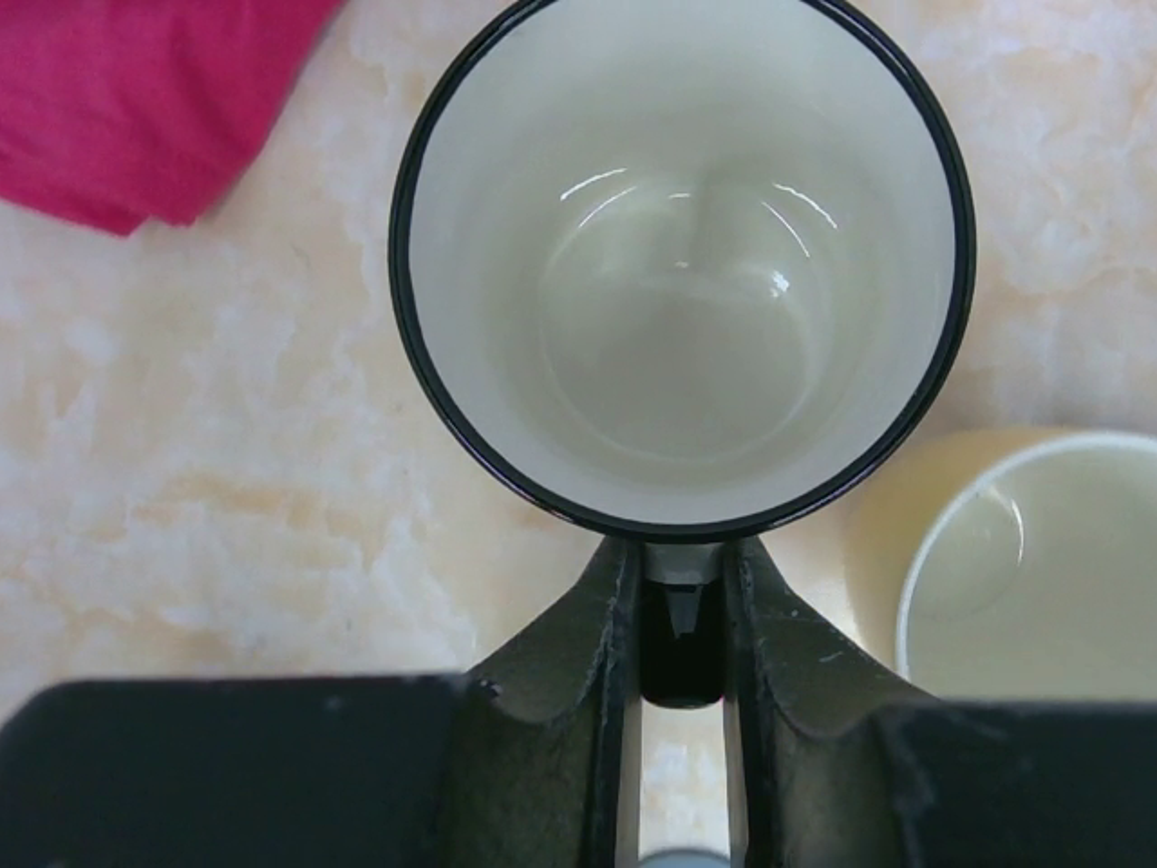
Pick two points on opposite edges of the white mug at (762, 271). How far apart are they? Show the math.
Real span ≈ 8.7 cm
Edge pixels: (391, 271), (971, 271)
Apparent span = 971 - 391 = 580 px
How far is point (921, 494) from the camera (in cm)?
17.3
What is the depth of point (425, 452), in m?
0.252
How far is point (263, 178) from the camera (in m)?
0.248
